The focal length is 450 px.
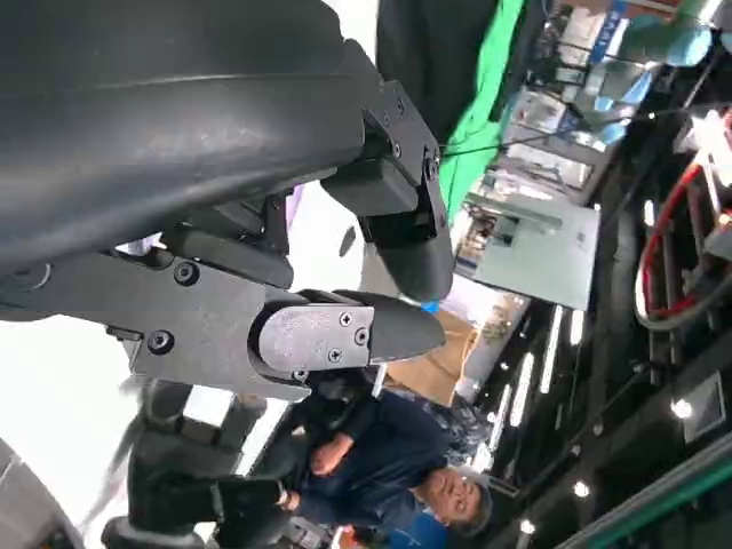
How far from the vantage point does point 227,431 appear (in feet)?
1.209

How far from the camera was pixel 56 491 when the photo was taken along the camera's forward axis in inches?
11.99

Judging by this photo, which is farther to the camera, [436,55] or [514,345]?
[514,345]

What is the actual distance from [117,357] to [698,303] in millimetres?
3442

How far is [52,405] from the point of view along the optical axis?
27.4 centimetres

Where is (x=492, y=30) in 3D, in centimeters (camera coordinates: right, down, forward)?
(20.1, -41.3, 74.8)

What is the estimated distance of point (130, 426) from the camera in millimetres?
360

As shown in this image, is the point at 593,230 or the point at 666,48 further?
the point at 593,230

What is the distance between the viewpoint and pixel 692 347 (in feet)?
9.737

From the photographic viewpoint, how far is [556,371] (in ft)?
14.213

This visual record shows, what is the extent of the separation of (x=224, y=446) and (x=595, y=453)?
137.51 inches

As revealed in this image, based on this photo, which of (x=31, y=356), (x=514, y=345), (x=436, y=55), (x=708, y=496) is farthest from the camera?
(x=514, y=345)

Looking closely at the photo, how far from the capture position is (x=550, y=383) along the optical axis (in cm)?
429.8

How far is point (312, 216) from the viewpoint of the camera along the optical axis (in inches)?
22.54

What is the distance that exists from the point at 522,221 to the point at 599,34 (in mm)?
4737

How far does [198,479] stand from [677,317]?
3.432m

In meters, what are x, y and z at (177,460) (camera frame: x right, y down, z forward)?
(-0.154, 0.147, 0.355)
